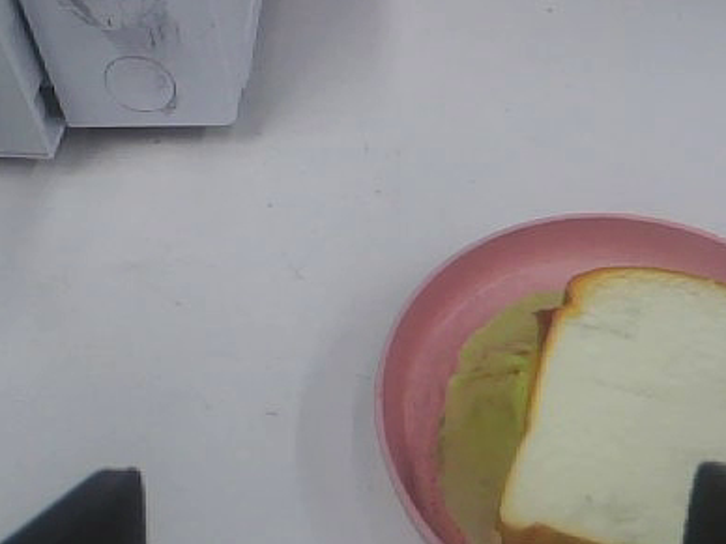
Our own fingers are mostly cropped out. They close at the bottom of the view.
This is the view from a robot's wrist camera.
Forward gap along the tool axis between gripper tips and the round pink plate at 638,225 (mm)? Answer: ~325 millimetres.
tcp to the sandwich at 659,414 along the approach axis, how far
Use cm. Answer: ~21.3 centimetres.
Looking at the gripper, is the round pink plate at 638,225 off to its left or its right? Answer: Right.
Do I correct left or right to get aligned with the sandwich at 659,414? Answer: Right.
